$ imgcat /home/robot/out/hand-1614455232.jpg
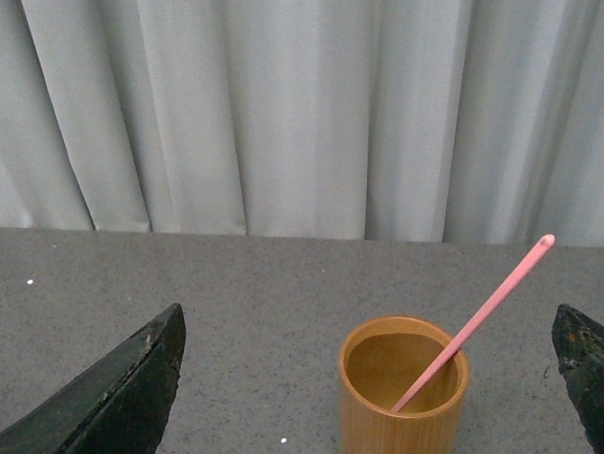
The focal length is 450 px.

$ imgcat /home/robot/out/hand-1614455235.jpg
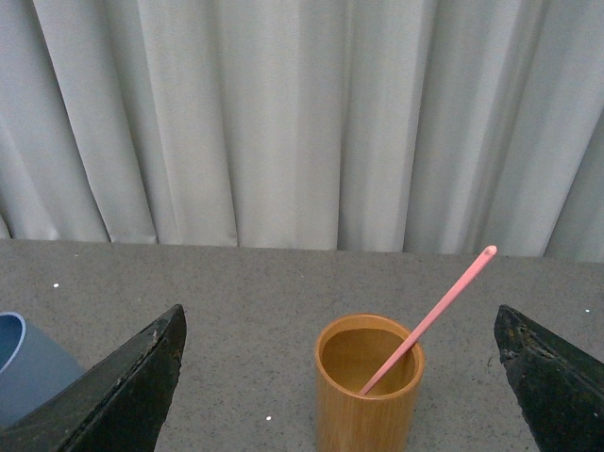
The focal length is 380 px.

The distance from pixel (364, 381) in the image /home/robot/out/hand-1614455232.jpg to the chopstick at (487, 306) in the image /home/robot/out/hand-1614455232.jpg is 4.5 inches.
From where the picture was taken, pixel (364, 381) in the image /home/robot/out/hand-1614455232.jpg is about 13.1 inches away.
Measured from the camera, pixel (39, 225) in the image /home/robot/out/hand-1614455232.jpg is 26.7 inches away.
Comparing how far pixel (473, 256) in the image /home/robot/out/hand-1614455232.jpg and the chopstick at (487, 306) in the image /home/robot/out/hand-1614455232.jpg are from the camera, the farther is pixel (473, 256) in the image /home/robot/out/hand-1614455232.jpg.
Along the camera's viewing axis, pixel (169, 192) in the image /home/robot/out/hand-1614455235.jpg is 23.8 inches out.
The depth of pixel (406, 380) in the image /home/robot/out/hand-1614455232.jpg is 13.3 inches.
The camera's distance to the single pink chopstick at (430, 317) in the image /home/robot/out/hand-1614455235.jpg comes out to 10.9 inches.
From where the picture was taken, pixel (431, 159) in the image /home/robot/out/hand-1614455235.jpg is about 23.2 inches away.
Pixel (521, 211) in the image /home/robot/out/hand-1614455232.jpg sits 24.6 inches from the camera.
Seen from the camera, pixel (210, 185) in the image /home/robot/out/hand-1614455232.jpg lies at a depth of 23.9 inches.
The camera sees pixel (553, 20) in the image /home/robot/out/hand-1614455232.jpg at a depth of 18.9 inches.
